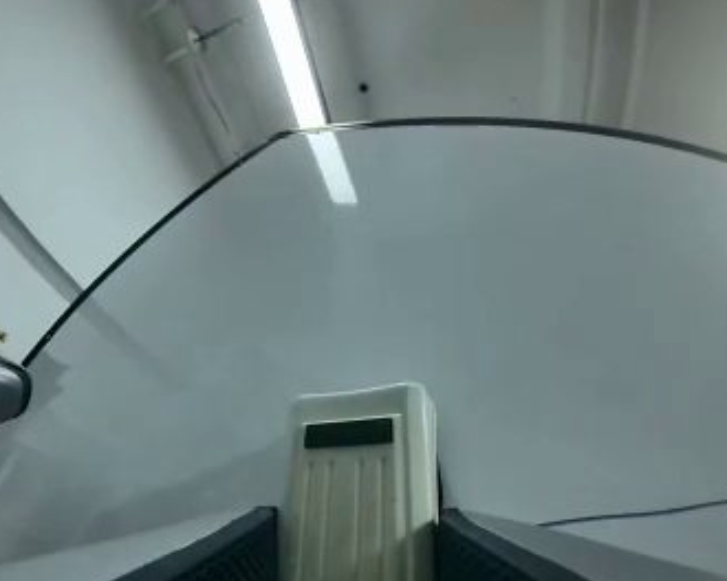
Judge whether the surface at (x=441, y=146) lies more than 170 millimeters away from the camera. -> yep
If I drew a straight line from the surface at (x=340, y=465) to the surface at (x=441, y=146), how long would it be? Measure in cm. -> about 32.5 centimeters
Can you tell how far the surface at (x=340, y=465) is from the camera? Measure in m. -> about 0.092 meters
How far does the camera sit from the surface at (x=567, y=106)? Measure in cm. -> about 165.2 centimeters
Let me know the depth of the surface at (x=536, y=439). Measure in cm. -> about 11.6 centimeters
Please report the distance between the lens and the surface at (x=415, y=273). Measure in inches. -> about 8.0 inches
